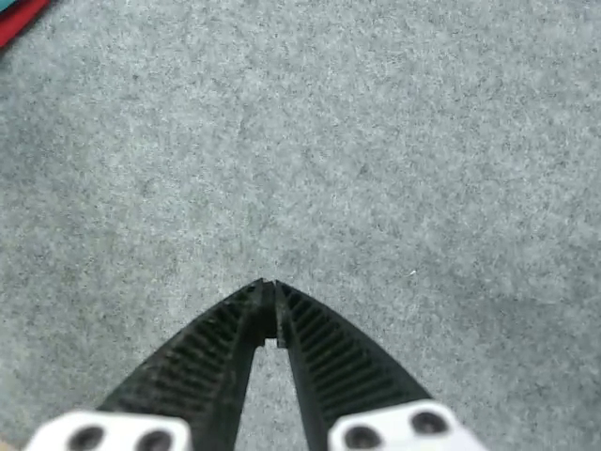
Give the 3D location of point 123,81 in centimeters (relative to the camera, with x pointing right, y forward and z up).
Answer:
(-9.3, 23.2, 7.5)

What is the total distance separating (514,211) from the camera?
0.774 feet

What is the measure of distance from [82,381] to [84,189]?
0.321 ft

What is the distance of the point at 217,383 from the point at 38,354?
175mm

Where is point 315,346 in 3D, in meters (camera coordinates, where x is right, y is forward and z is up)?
(0.005, 0.101, -0.030)

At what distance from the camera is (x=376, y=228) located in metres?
0.240

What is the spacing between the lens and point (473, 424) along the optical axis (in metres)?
0.228

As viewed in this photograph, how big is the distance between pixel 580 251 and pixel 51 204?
283mm

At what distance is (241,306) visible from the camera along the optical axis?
117mm

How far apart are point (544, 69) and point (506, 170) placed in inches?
2.39

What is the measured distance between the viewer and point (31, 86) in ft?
0.752

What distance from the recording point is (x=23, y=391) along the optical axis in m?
0.214

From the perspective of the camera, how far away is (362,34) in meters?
0.245

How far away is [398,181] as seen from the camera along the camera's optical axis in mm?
241

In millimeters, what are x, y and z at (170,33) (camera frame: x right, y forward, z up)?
(-68, 235, 103)

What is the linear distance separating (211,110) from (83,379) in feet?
0.504

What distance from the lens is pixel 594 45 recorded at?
0.238 m

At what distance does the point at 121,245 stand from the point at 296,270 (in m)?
0.092
